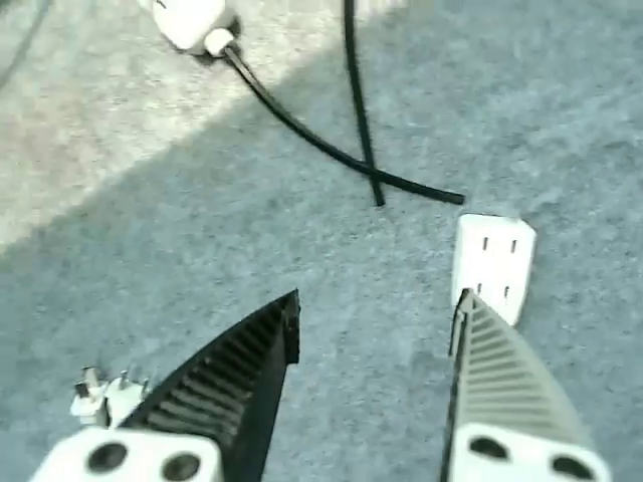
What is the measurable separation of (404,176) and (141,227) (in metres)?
0.133

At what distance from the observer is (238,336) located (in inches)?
4.24

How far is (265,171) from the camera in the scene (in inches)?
8.50

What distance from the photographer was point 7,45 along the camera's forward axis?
8.36 inches

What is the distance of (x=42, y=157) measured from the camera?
22.6 cm

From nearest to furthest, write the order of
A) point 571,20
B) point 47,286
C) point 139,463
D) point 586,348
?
point 139,463 → point 571,20 → point 586,348 → point 47,286

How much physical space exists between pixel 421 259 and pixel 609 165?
0.298ft

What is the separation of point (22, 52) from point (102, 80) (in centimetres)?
4.1

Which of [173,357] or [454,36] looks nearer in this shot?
[454,36]

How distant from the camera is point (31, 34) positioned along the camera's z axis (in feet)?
0.688

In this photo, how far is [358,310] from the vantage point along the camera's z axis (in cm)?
23.1

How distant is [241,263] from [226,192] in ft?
0.121

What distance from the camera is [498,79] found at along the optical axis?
195mm

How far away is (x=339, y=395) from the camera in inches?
9.62

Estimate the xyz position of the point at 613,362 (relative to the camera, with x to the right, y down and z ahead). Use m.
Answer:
(0.144, 0.059, 0.224)

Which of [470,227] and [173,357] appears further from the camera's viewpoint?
[173,357]

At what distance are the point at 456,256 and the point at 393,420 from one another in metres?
0.098

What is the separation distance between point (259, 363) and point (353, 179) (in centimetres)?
12.9

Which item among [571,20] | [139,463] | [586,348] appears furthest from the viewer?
[586,348]

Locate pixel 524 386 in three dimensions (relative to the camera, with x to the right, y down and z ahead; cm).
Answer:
(4.0, 2.8, 8.9)

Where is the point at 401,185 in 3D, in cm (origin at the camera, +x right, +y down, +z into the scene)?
(3.7, -2.6, 20.9)

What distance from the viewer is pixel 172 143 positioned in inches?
8.54

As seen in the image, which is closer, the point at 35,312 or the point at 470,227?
the point at 470,227
